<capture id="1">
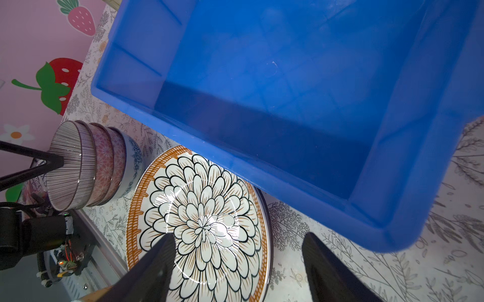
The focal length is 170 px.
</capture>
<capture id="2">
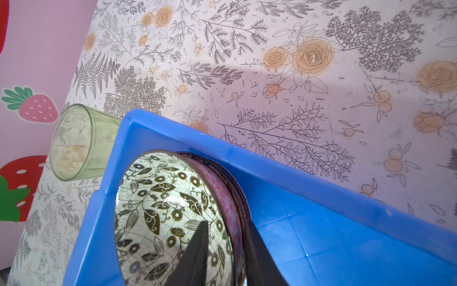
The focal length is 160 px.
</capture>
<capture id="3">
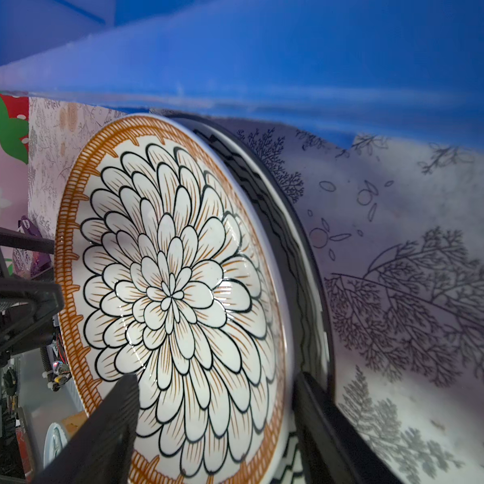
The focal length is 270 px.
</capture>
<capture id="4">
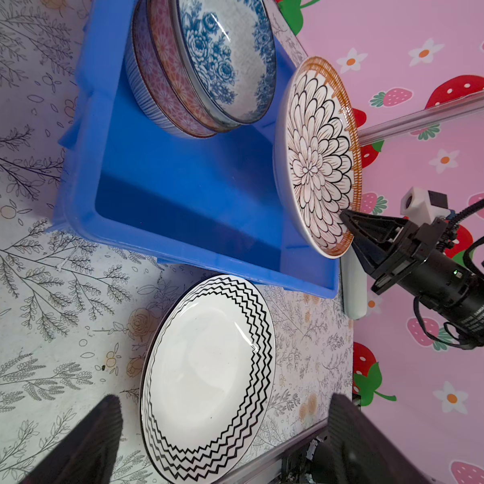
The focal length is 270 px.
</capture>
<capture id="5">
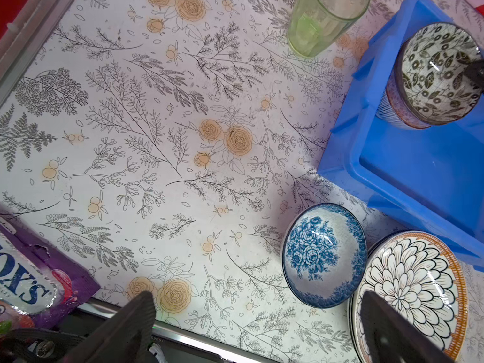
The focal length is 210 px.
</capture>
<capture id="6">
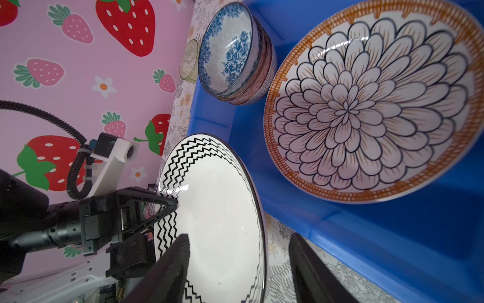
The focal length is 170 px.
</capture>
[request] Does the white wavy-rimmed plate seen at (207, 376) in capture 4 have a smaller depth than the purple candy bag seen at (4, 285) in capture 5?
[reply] no
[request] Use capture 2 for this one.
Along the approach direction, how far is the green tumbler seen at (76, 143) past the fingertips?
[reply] approximately 3.9 inches
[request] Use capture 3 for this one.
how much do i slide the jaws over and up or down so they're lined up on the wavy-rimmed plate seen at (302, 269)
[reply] 1.3 inches to the right; 1.3 inches up
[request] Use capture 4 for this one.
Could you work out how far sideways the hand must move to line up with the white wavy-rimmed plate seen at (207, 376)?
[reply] 0.8 inches to the left
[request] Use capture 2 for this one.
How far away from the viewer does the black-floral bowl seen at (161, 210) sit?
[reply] approximately 5.8 inches
